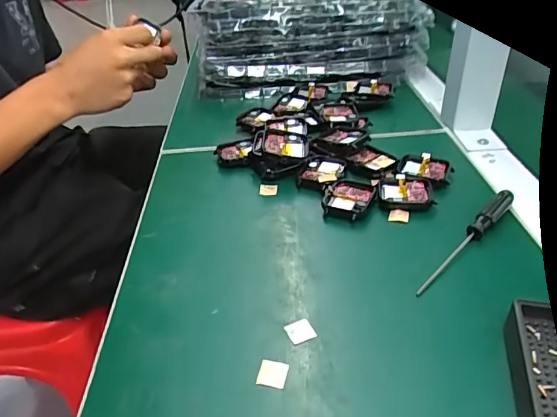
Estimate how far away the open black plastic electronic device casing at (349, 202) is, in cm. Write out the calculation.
Edges: (321, 198), (375, 198)
Actual size across the line of sight ≈ 4.4 cm
Apparent size = 375 - 321 = 54 px
Focal length ≈ 460 px
Depth = focal length · actual size / apparent size = 460 · 4.4 / 54 = 37.5 cm
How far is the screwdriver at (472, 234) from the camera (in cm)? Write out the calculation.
Edges: (512, 192), (416, 292)
Actual size across the line of sight ≈ 9.8 cm
Apparent size = √((512 - 416)² + (292 - 192)²) = 139 px
Depth = focal length · actual size / apparent size = 460 · 9.8 / 139 = 32.4 cm
